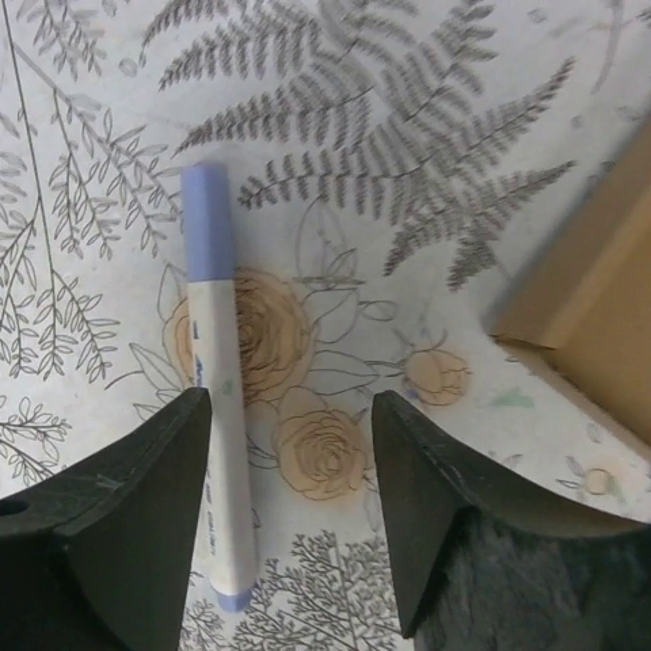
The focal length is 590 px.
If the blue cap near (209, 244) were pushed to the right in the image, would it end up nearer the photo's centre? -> yes
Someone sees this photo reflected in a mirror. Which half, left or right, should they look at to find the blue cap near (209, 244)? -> right
